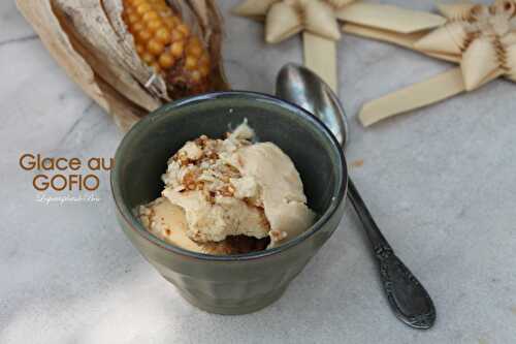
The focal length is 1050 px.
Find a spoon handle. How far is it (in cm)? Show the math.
Position in the image: (395, 273)
Opposite edges: (348, 180), (425, 327)
Apparent size = √((425 − 348)² + (327 − 180)²) = 166 px
Physical size ≈ 7.1 cm
Distance = focal length × physical size / apparent size = 1050 × 7.1 / 166 = 44.9 cm
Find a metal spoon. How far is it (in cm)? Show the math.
Position in the image: (387, 260)
Opposite edges: (294, 64), (422, 326)
Apparent size = √((422 − 294)² + (326 − 64)²) = 292 px
Physical size ≈ 12.9 cm
Distance = focal length × physical size / apparent size = 1050 × 12.9 / 292 = 46.4 cm
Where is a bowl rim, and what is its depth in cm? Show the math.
Position in the image: (244, 256)
Opposite edges: (111, 186), (347, 169)
Apparent size = √((347 − 111)² + (186 − 169)²) = 237 px
Physical size ≈ 9.2 cm
Distance = focal length × physical size / apparent size = 1050 × 9.2 / 237 = 40.8 cm
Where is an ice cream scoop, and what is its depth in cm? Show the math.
Position in the image: (237, 189)
Opposite edges: (167, 168), (314, 214)
Apparent size = √((314 − 167)² + (214 − 168)²) = 154 px
Physical size ≈ 6.2 cm
Distance = focal length × physical size / apparent size = 1050 × 6.2 / 154 = 42.3 cm
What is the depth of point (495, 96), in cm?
54.5
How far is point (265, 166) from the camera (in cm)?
43.0
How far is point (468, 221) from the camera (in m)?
0.482
